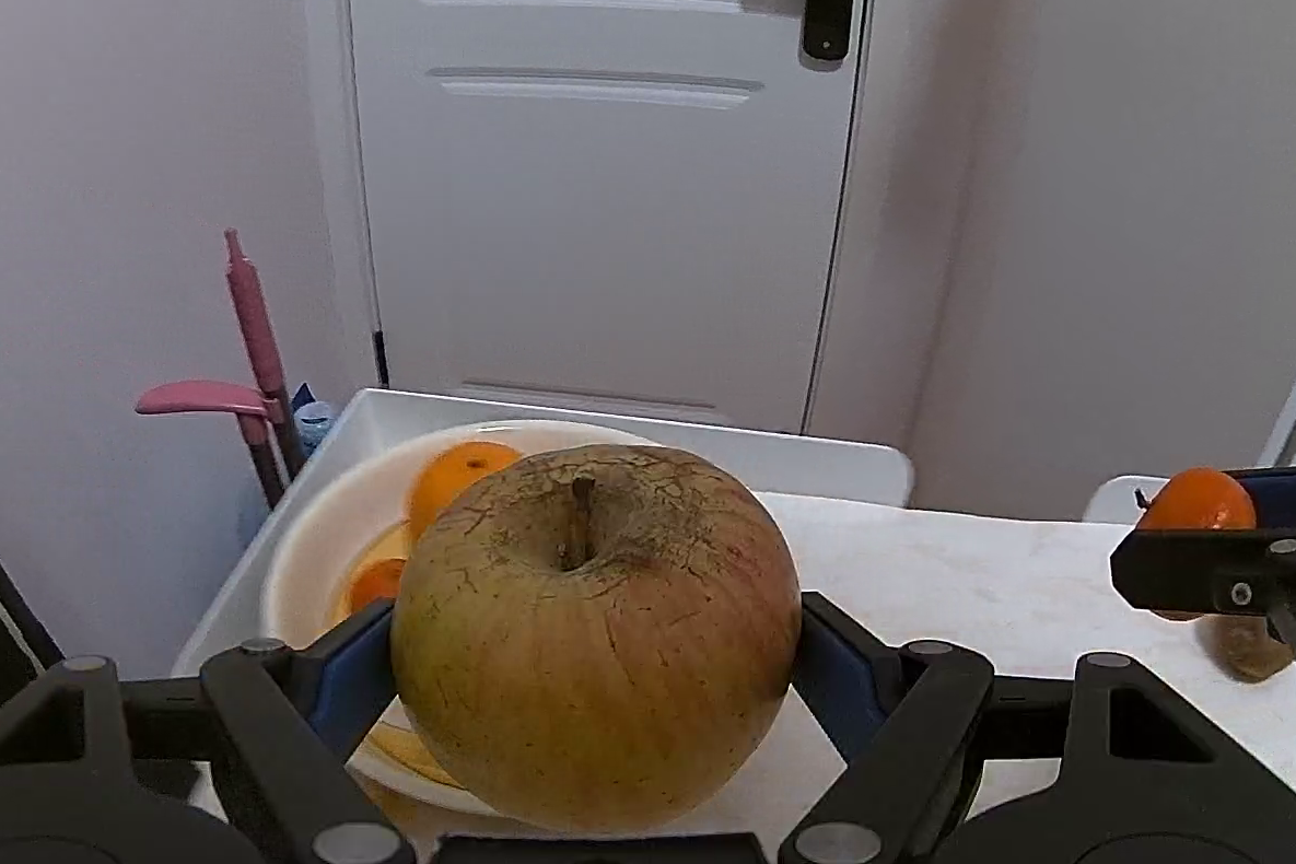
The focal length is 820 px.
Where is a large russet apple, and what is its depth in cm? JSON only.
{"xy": [597, 633], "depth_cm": 11.0}
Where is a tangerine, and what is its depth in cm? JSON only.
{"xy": [1199, 503], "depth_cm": 15.0}
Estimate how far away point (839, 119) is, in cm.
110.1
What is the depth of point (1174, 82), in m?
0.523
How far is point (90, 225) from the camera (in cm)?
73.0
